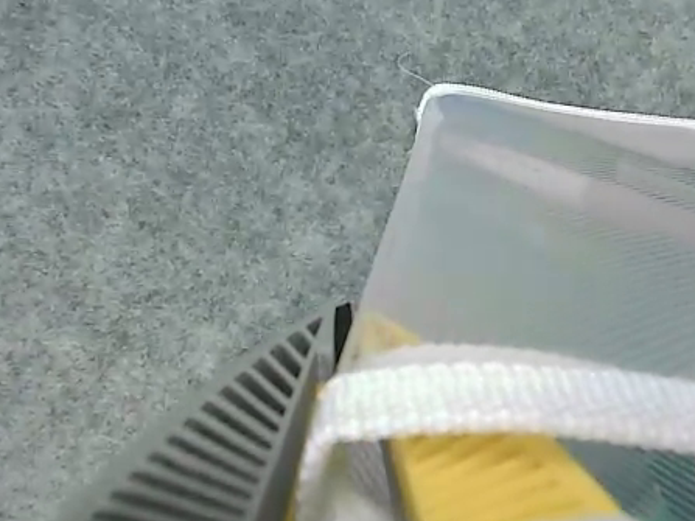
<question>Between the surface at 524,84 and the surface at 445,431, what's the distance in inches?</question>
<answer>8.3 inches</answer>
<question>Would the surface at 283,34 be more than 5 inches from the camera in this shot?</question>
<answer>yep</answer>
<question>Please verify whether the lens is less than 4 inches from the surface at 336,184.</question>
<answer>nope</answer>
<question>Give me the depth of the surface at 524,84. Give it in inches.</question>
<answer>10.1 inches</answer>
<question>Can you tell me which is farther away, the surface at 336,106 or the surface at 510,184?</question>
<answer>the surface at 336,106</answer>
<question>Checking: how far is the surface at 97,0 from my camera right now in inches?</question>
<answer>9.8 inches</answer>
